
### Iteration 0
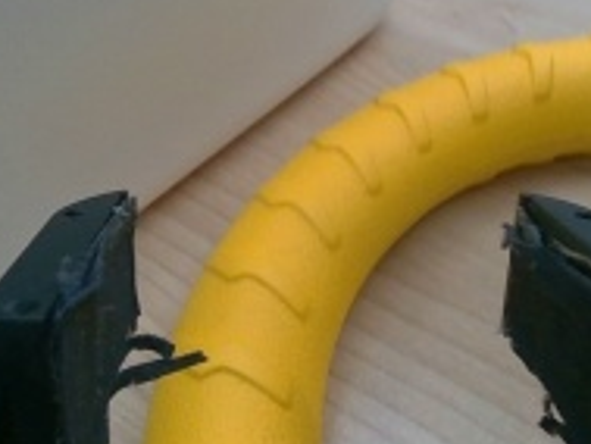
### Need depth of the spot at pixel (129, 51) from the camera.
197 mm

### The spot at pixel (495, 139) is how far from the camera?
219 mm

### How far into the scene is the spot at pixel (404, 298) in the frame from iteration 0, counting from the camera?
212 mm

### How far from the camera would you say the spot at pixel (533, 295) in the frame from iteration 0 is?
94 mm


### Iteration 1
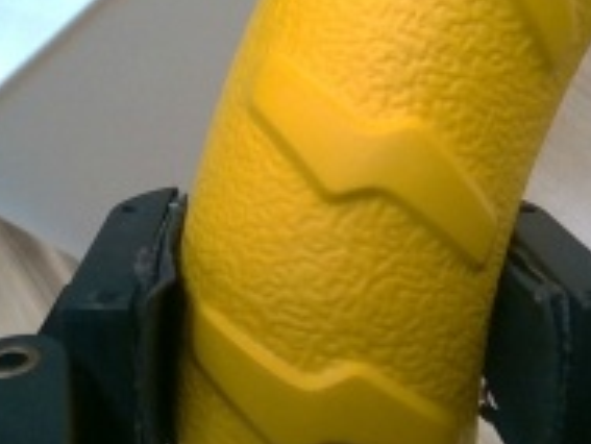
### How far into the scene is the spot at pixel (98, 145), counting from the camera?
206 mm

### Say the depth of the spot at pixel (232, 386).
68 mm

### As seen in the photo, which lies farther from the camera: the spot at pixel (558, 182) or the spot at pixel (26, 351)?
the spot at pixel (558, 182)

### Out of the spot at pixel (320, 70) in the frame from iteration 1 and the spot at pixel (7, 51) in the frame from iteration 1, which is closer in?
the spot at pixel (320, 70) in the frame from iteration 1


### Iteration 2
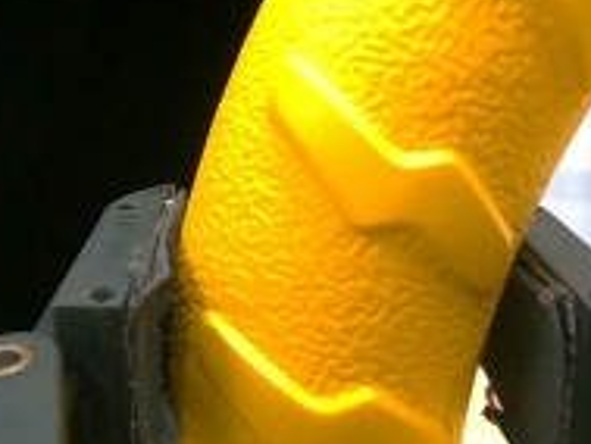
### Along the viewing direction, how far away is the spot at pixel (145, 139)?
1214 mm

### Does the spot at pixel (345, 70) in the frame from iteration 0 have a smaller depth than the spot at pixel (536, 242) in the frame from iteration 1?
no

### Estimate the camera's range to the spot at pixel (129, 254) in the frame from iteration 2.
81 mm

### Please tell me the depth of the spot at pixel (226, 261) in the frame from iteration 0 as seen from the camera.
173 mm

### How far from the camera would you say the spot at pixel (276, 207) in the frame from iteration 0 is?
183 mm

